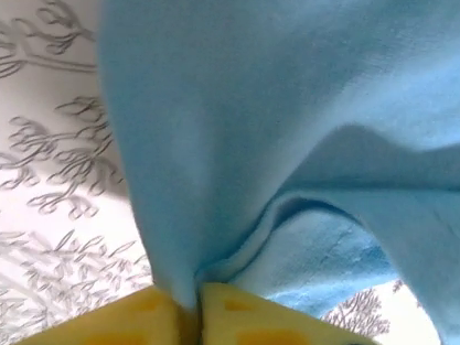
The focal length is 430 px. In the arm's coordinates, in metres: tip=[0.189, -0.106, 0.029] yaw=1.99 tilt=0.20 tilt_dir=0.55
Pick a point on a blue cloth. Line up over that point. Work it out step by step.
Blue cloth: at (311, 54)
Where the gripper would land: (187, 228)
Offset right in the image: about 0.022 m
Offset up in the image: about 0.050 m
Image right, in the arm's axes = (cos(yaw), sin(yaw)) = (cos(1.99), sin(1.99)) = (-0.407, 0.913)
Image up, in the arm's axes = (-sin(yaw), cos(yaw)) = (-0.913, -0.407)
Move = offset right * image right + offset up * image up = 0.022 * (-0.407, 0.913) + 0.050 * (-0.913, -0.407) = (-0.055, 0.000) m
Goal = tip + move = (0.189, -0.106) + (-0.055, 0.000) = (0.134, -0.106) m
Length of the move = sqrt((-0.055)^2 + 0.000^2) = 0.055 m
Lined up to begin with (within 0.02 m)? 0.055 >= 0.02, so no
